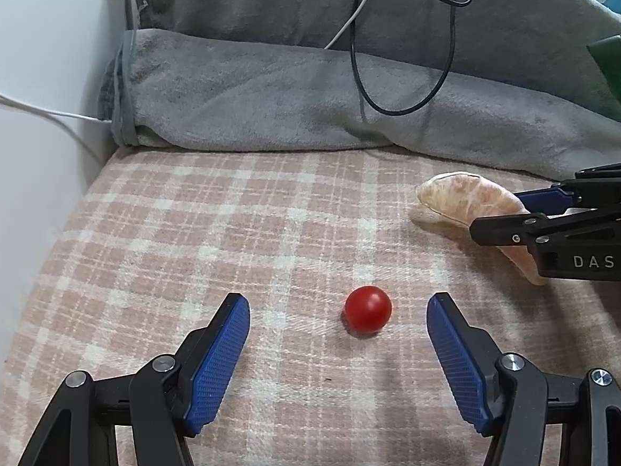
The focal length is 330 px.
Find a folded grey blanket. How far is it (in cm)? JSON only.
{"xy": [292, 95], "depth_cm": 25.2}
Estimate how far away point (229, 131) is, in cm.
24.9
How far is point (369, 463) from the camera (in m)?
0.119
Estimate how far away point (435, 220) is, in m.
0.234
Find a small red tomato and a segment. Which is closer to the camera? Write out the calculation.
Small red tomato: at (367, 309), depth ≈ 16.1 cm
Segment: at (472, 201), depth ≈ 20.4 cm
Compare the depths: 16.1 < 20.4
Closer: small red tomato
